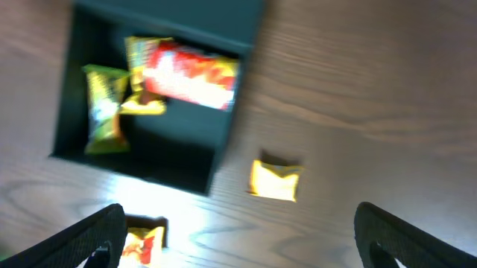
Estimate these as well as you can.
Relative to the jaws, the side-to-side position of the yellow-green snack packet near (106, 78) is 16.8 cm to the left.
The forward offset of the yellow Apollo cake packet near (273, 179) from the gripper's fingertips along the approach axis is 21.1 cm.
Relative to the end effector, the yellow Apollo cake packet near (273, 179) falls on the right.
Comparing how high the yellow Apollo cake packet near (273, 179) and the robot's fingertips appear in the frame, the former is higher.
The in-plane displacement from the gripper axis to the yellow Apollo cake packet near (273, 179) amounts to 5.1 cm to the right and 12.9 cm down.
